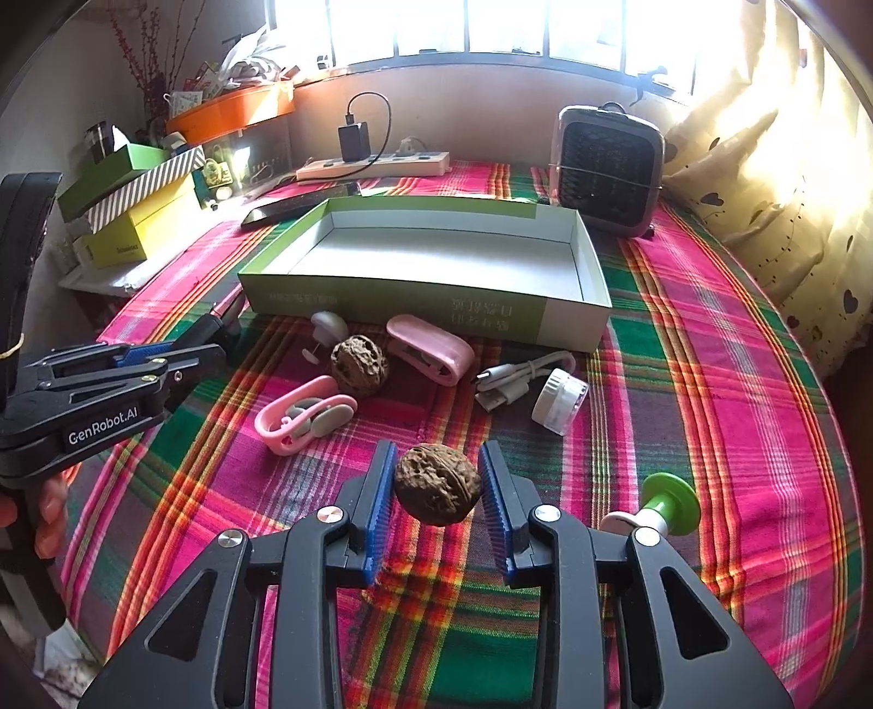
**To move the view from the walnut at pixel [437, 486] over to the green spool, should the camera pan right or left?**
right

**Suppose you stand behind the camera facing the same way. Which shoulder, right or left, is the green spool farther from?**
left

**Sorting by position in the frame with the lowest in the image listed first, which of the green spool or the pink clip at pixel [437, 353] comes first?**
the green spool

